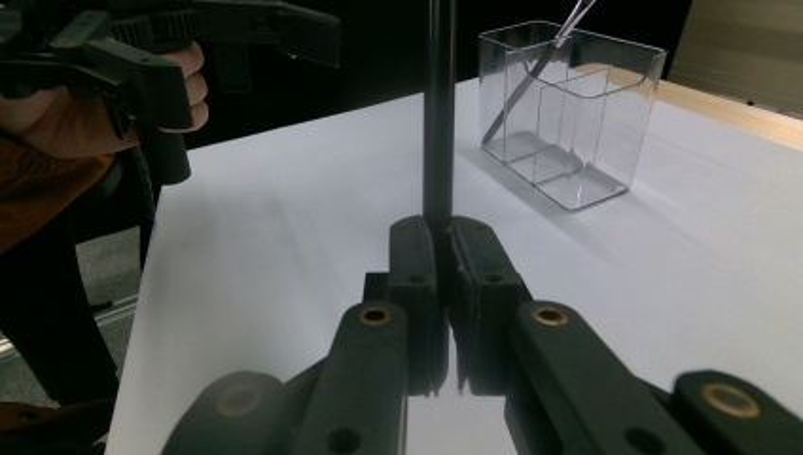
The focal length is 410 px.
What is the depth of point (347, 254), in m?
0.289
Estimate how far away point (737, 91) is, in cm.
130.6
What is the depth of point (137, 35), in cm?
18.4
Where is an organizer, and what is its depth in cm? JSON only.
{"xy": [569, 114], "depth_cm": 25.7}
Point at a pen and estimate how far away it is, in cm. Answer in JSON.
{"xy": [436, 114], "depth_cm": 8.2}
